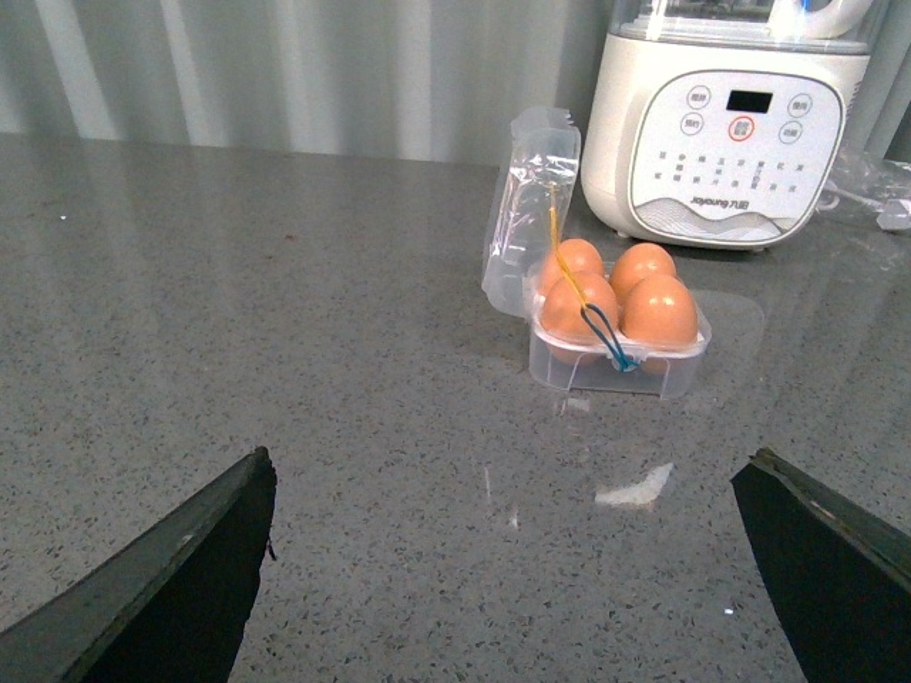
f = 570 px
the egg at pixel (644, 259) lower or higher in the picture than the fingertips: Higher.
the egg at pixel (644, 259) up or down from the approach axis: Down.
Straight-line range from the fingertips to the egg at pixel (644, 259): 0.28m.
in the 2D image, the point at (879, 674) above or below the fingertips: Below.
